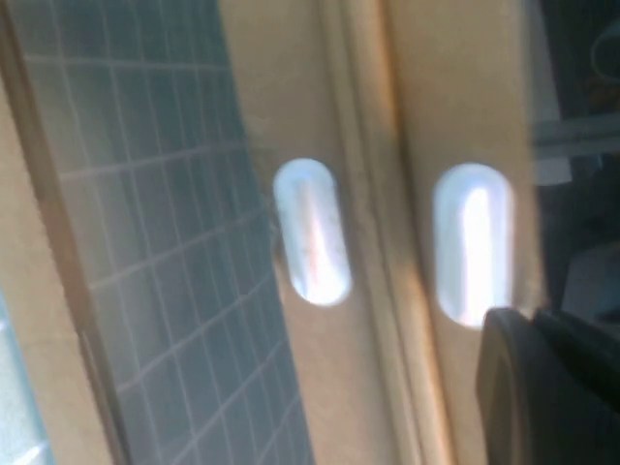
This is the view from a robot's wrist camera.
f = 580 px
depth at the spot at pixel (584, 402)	0.07 metres
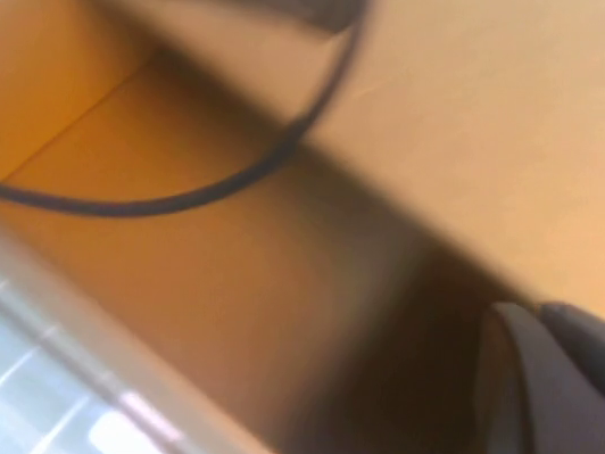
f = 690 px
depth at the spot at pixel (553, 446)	0.07 metres
